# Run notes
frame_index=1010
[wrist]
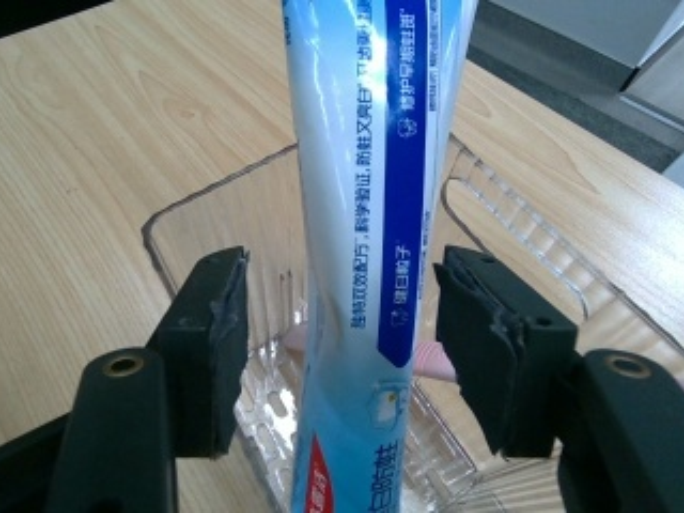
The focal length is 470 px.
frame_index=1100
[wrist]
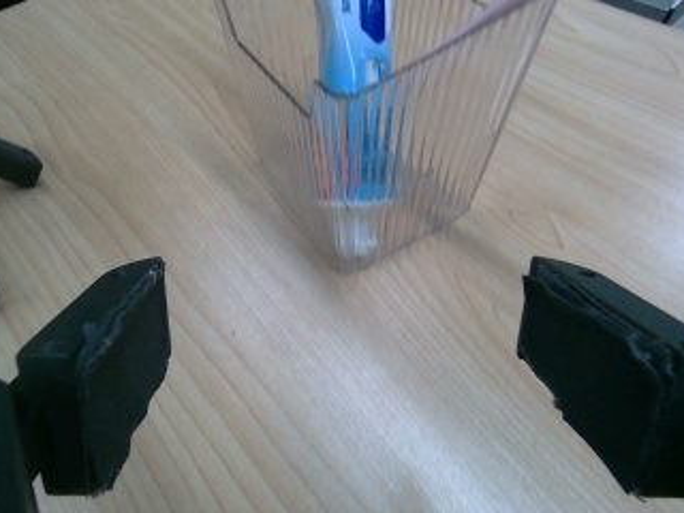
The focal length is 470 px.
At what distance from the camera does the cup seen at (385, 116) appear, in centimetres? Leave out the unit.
15.1
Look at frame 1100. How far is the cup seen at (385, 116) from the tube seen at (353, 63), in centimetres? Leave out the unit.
4.9
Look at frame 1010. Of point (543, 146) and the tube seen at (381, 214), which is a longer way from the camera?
point (543, 146)
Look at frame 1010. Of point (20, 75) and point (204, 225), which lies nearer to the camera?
point (204, 225)
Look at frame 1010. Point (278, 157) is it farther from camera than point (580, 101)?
no
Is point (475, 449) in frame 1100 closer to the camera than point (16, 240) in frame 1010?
yes
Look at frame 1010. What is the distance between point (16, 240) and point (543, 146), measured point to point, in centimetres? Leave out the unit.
32.3
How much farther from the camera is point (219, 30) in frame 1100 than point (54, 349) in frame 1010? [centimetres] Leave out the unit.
15.4
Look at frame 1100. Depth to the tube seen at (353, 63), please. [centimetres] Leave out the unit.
18.7
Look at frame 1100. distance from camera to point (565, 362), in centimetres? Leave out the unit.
8.4
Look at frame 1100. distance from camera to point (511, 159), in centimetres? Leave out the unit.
27.0
